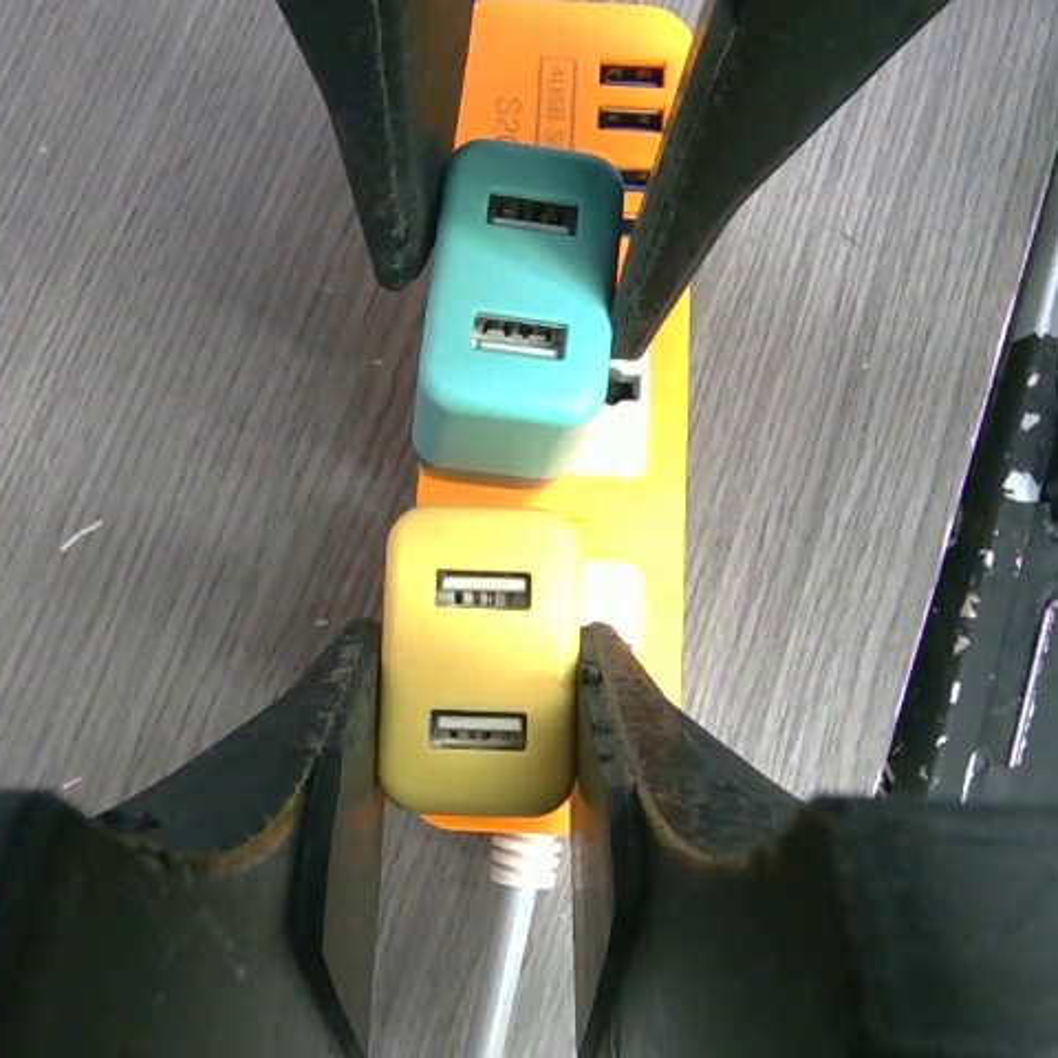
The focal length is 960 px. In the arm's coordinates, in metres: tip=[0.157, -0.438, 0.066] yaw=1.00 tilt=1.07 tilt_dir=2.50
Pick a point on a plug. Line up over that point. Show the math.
Plug: pixel (477, 728)
Where the gripper would land: (471, 649)
Error right in the image ≈ -0.002 m
Error up in the image ≈ -0.012 m
Image right, in the arm's axes = (cos(yaw), sin(yaw)) = (cos(1.00), sin(1.00)) = (0.540, 0.841)
Image up, in the arm's axes = (-sin(yaw), cos(yaw)) = (-0.841, 0.540)
Move = error right × image right + error up × image up = -0.002 × (0.540, 0.841) + (-0.012) × (-0.841, 0.540) = (0.009, -0.008) m
Goal = tip + move = (0.157, -0.438) + (0.009, -0.008) = (0.166, -0.446) m
Length of the move = √(0.009² + (-0.008)²) = 0.012 m
Lined up before the move (within 0.02 m)? 0.012 < 0.02, so yes
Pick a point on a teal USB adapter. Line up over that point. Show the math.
Teal USB adapter: pixel (523, 265)
Where the gripper would land: (471, 649)
Error right in the image ≈ 0.003 m
Error up in the image ≈ 0.048 m
Image right, in the arm's axes = (cos(yaw), sin(yaw)) = (cos(1.00), sin(1.00)) = (0.540, 0.841)
Image up, in the arm's axes = (-sin(yaw), cos(yaw)) = (-0.841, 0.540)
Move = error right × image right + error up × image up = 0.003 × (0.540, 0.841) + 0.048 × (-0.841, 0.540) = (-0.039, 0.028) m
Goal = tip + move = (0.157, -0.438) + (-0.039, 0.028) = (0.118, -0.410) m
Length of the move = √((-0.039)² + 0.028²) = 0.048 m
Lined up before the move (within 0.02 m)? 0.048 ≥ 0.02, so no
